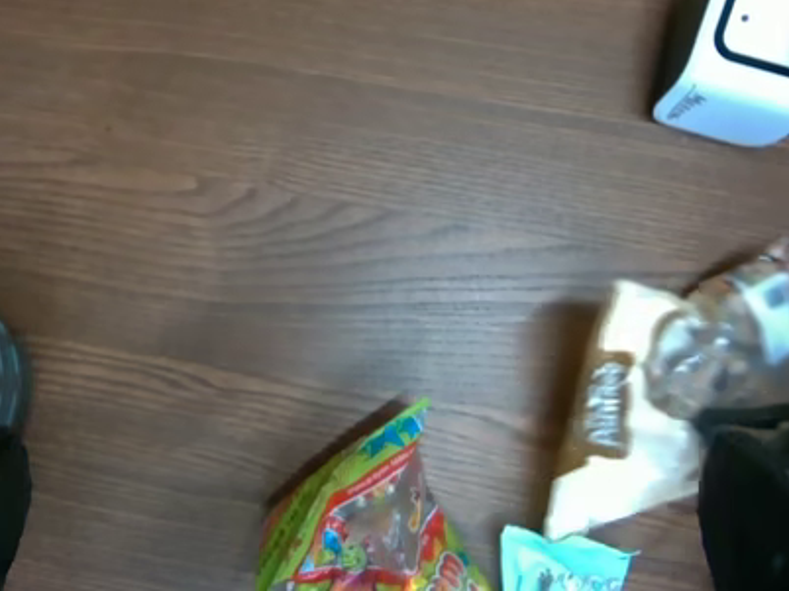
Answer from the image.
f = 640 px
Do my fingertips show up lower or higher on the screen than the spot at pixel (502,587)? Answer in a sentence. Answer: In the frame, the fingertips appear higher than the spot at pixel (502,587).
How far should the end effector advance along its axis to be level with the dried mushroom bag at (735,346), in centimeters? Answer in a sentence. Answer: In the pointing direction, the distance still to close between the jaws and the dried mushroom bag at (735,346) is 25.9 centimeters.
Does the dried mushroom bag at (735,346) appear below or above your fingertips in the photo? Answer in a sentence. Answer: The dried mushroom bag at (735,346) appears above the fingertips in the photo.
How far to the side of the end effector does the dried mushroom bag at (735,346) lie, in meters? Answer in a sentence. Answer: Lining my fingers up with the dried mushroom bag at (735,346) takes a sideways move of 0.240 meters to the right.
